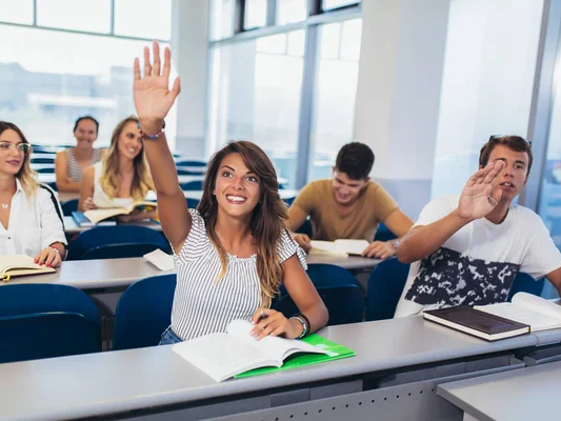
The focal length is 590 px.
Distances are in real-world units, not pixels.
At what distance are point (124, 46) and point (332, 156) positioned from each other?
509 cm

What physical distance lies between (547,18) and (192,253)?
317cm

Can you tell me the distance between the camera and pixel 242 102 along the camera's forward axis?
8.40 m

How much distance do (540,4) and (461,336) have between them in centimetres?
305

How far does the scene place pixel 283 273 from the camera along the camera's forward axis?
196 centimetres

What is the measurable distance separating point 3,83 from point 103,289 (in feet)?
25.5

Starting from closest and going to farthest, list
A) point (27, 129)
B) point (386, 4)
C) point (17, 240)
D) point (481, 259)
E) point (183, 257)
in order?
point (183, 257) < point (481, 259) < point (17, 240) < point (386, 4) < point (27, 129)

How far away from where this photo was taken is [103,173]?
154 inches

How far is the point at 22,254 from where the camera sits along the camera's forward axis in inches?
107

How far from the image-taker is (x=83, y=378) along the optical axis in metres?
1.32

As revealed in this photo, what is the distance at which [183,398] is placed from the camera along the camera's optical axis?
1283 millimetres

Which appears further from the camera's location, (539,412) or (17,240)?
(17,240)

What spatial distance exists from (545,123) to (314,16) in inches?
121

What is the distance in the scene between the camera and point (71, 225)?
336 cm

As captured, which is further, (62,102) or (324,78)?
(62,102)

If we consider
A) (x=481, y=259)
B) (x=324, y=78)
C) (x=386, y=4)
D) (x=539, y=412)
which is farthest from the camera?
(x=324, y=78)

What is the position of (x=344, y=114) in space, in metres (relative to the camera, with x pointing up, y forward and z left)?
(0.99, 6.12, -0.66)

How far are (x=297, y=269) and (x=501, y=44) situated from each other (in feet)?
9.93

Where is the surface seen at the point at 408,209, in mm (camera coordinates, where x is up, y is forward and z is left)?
(4, 4643, -1001)

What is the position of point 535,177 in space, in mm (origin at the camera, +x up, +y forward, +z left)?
(225, 4055, -1730)

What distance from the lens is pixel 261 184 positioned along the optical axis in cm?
196

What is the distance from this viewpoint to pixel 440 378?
1.66 meters

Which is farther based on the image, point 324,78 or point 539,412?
point 324,78
